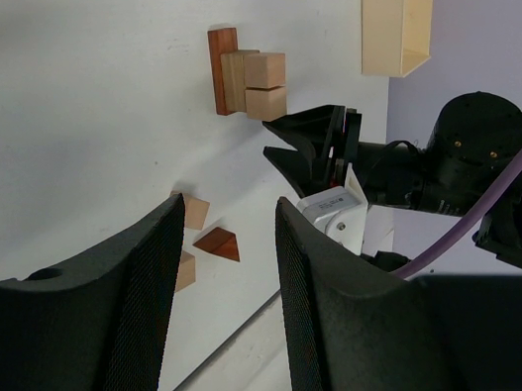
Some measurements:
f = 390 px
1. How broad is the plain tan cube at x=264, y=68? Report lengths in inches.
About 1.6 inches
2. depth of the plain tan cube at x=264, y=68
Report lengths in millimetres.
About 365 millimetres
